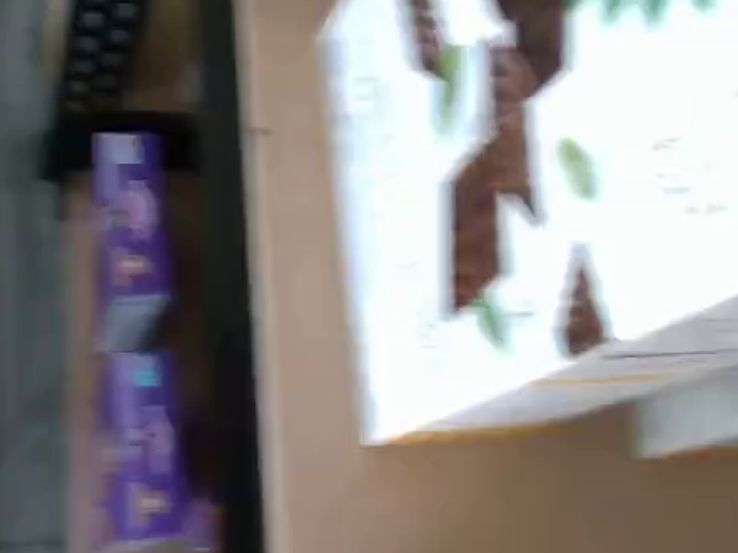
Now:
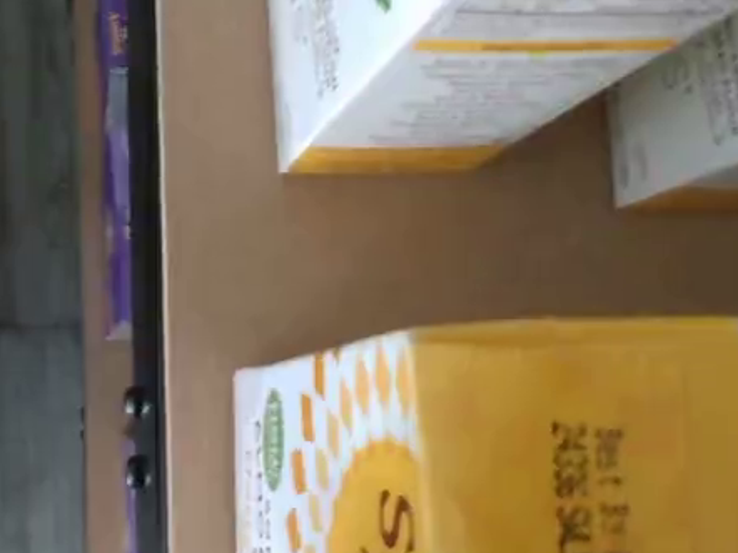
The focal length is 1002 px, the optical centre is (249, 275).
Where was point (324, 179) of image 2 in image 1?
[406, 450]
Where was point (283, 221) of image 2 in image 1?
[374, 488]
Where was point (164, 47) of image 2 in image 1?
[269, 342]
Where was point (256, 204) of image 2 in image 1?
[351, 474]
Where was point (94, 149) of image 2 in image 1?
[83, 367]
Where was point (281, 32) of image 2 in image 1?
[371, 332]
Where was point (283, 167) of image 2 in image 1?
[373, 442]
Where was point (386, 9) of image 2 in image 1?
[507, 352]
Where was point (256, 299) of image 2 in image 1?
out of view
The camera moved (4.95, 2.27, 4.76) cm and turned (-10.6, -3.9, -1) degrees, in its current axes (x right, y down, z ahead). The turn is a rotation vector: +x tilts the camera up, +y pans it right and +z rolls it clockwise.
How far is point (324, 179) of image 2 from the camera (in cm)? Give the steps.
Same point in image 1: (406, 450)
Lens distortion: small
With the camera's turn undone = (406, 450) rotated by (10.6, 3.9, 1) degrees = (472, 267)
Shift in x = 472 - 324 = 148 px
Pixels from centre = 472 - 249 = 223 px
Depth = (focal length × move right - pixels from centre × move ahead) / shift = (1002 × 4.95 - 223 × 4.76) / 148 = (4959.9 - 1061.48) / 148 = 3898.42 / 148 = 26.3 cm
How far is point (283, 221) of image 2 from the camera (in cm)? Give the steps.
Same point in image 1: (374, 488)
Lens distortion: small
With the camera's turn undone = (374, 488) rotated by (10.6, 3.9, 1) degrees = (439, 303)
Shift in x = 439 - 283 = 156 px
Pixels from centre = 439 - 249 = 190 px
Depth = (focal length × move right - pixels from centre × move ahead) / shift = (1002 × 4.95 - 190 × 4.76) / 156 = (4959.9 - 904.4) / 156 = 4055.5 / 156 = 26.0 cm
